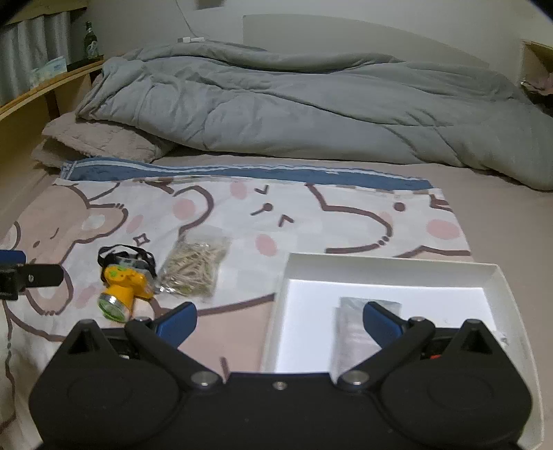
[request] whats closer to the camera the surface at (356, 333) or the surface at (358, 241)
[reply] surface at (356, 333)
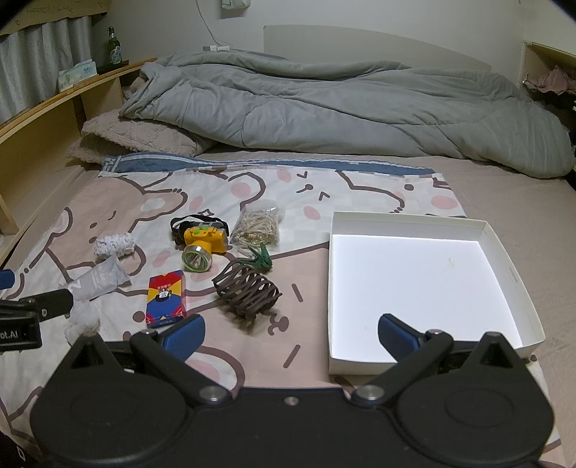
[request] whats closer to the camera the surface at (409, 163) or the surface at (67, 254)
[reply] surface at (67, 254)
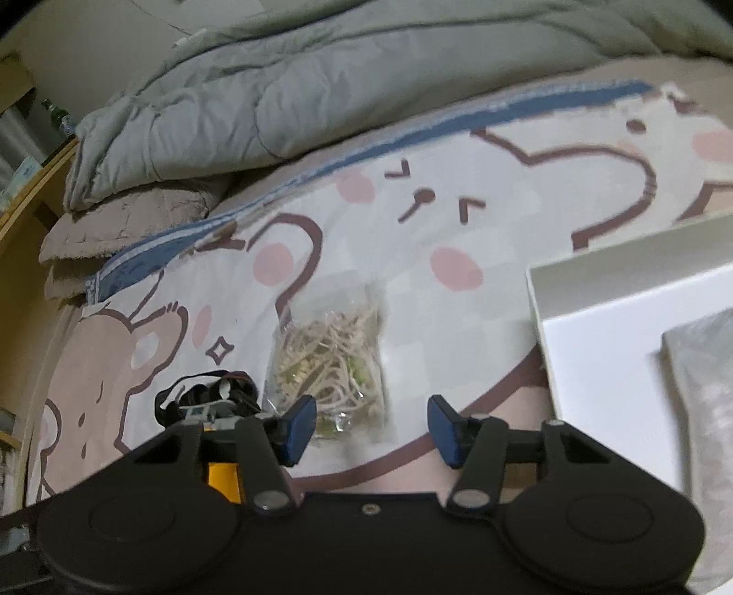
[request] whats closer to the camera the surface at (470, 274) or the surface at (484, 394)
[reply] surface at (484, 394)
